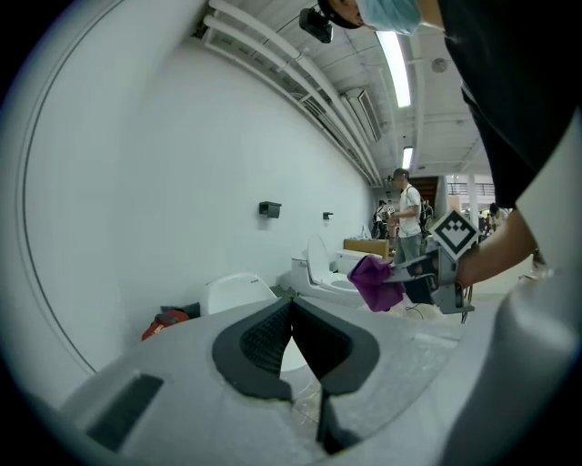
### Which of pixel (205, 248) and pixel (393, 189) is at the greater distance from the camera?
pixel (393, 189)

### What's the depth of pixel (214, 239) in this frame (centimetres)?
approx. 90.6 centimetres

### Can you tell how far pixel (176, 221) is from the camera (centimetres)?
approx. 71.6 centimetres

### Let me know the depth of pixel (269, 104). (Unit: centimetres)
approx. 117.9 centimetres

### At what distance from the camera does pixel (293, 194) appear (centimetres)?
approx. 151.1 centimetres

